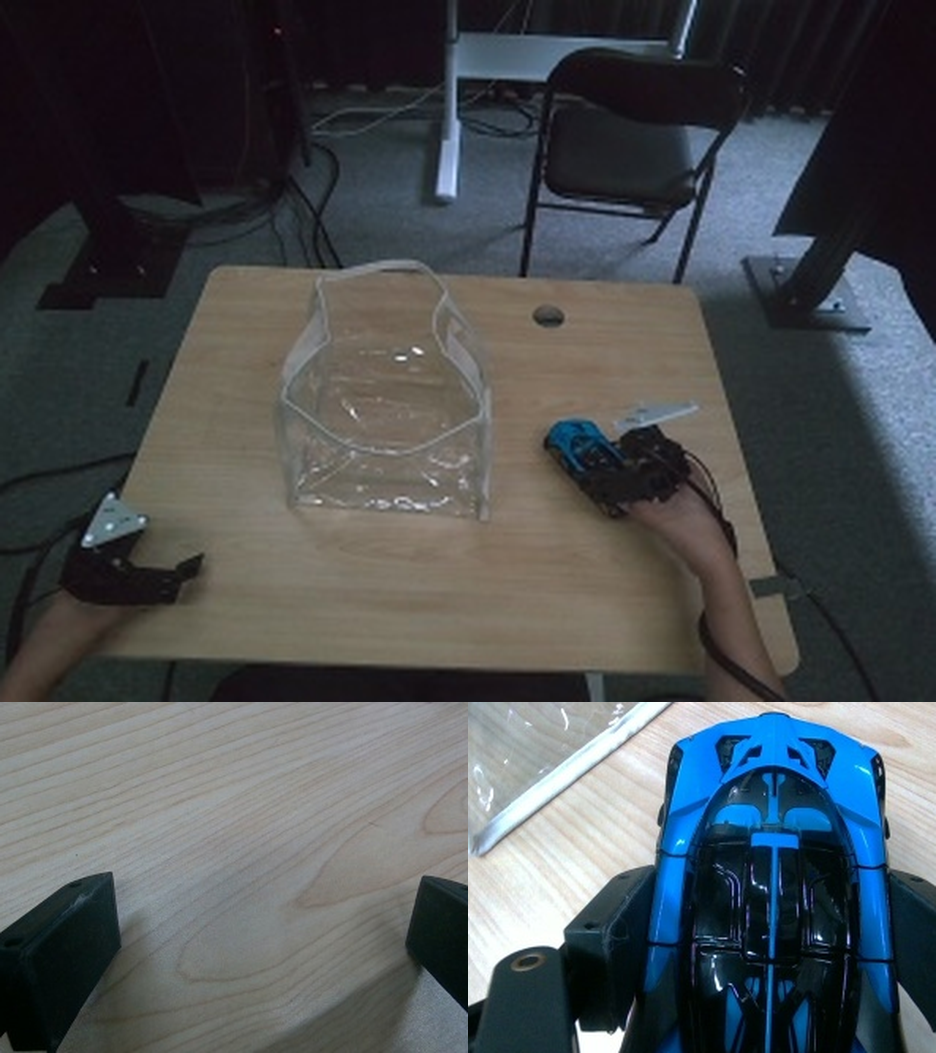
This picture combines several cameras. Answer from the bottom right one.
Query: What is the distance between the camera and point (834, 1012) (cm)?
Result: Roughly 6.7 cm.
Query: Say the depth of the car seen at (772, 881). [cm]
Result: Roughly 7.3 cm.
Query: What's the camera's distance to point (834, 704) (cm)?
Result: Roughly 18.2 cm.
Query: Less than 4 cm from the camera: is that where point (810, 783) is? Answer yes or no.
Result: No.
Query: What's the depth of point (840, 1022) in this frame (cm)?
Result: Roughly 6.7 cm.
